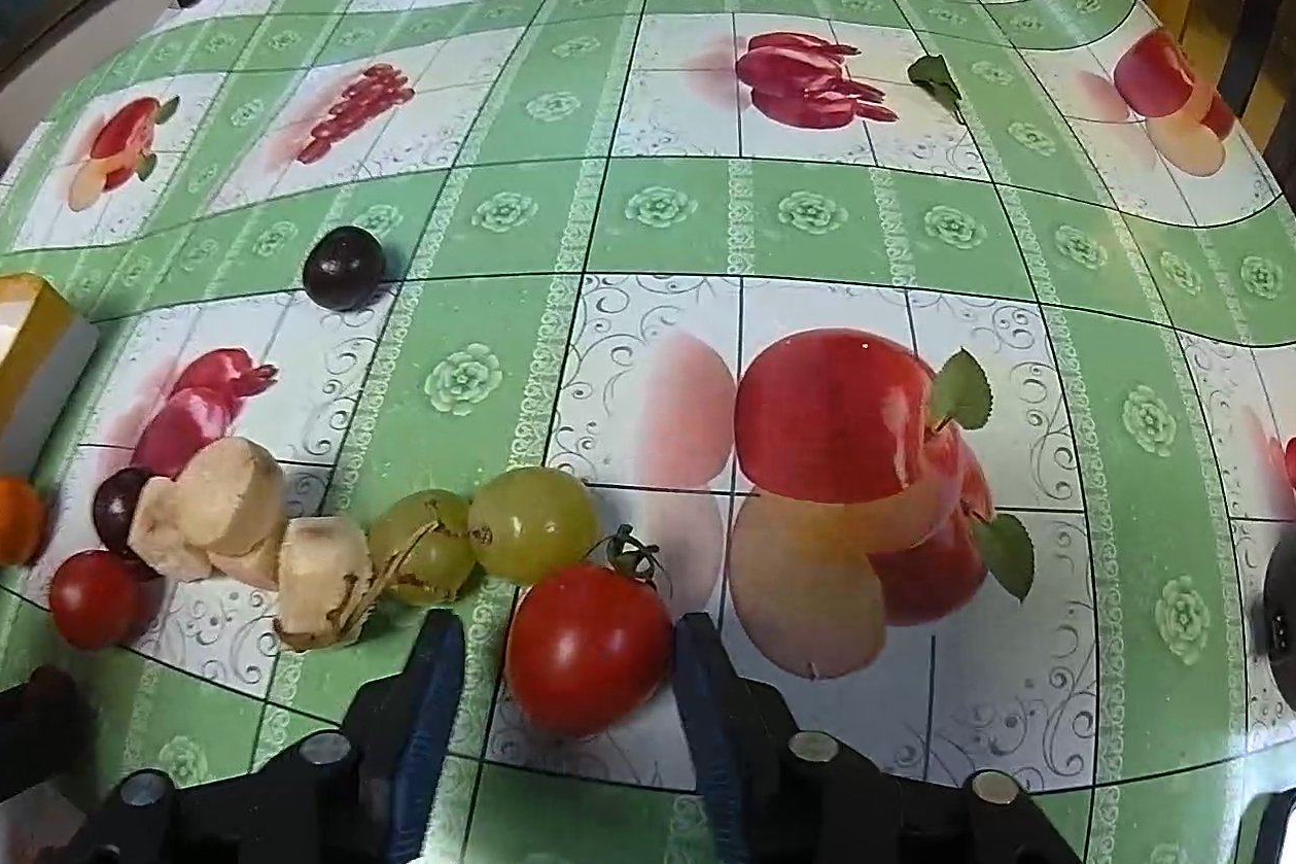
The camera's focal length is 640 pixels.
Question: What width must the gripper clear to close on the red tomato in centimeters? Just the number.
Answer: 2.9

